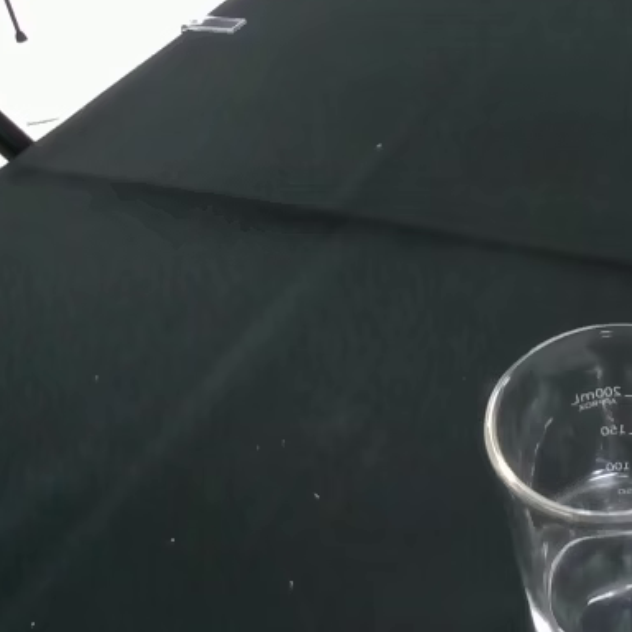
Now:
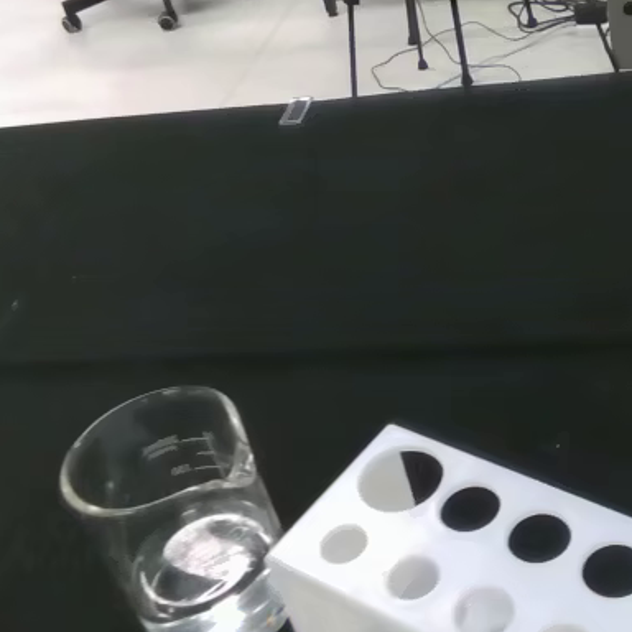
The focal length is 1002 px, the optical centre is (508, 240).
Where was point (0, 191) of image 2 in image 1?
[369, 12]
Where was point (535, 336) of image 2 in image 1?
out of view
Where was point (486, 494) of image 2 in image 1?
out of view
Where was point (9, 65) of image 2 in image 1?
out of view
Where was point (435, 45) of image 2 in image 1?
out of view
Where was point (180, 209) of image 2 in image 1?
[568, 64]
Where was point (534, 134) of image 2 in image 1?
out of view
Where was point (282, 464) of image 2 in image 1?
out of view
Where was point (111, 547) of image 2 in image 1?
[539, 542]
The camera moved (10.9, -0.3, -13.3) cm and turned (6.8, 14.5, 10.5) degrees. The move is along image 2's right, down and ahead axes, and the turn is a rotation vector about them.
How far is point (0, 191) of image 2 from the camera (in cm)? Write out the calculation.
Same point in image 1: (369, 12)
Lens distortion: too large to triangulate
Depth by eye ≈ 80.4 cm
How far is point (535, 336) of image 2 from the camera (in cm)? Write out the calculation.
Same point in image 1: out of view, so can't triangulate
Depth by eye ≈ 56.5 cm
